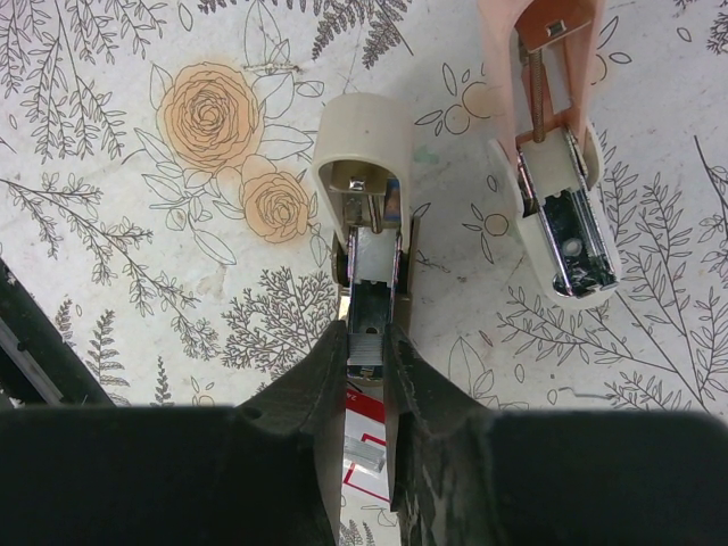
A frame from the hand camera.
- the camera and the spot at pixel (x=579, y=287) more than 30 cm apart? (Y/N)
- N.
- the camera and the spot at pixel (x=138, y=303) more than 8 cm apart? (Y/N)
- Y.
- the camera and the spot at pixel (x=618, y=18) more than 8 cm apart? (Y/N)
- Y.
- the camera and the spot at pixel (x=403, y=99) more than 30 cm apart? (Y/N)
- N.
